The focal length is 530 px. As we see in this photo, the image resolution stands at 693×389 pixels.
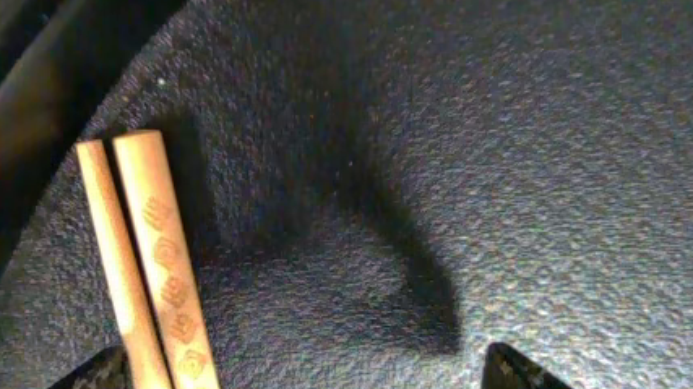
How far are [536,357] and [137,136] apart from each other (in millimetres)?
88

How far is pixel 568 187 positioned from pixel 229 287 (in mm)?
68

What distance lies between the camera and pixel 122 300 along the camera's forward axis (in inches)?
3.50

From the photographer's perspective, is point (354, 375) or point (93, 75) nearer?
point (93, 75)

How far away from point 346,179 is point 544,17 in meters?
0.046

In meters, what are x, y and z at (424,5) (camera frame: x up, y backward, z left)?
(0.034, -0.094, -0.014)

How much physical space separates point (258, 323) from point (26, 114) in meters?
0.056

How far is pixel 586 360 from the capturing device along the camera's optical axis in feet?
0.366

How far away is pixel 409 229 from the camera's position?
102 millimetres

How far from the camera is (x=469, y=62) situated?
9.7 cm

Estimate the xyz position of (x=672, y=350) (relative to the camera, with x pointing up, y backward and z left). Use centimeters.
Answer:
(-3.3, -11.4, -6.7)

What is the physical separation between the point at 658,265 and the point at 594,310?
0.051ft

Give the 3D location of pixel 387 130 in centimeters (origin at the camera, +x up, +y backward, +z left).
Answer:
(1.2, -9.8, -0.7)

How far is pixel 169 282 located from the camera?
90 mm

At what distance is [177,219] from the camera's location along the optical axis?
0.296ft

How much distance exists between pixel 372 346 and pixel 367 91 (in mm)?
50

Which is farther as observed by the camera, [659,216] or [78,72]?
[659,216]

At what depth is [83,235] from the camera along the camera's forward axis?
0.296 feet

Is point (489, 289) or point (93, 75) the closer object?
point (93, 75)

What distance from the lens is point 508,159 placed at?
10.2 cm

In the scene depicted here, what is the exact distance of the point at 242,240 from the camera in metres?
0.098
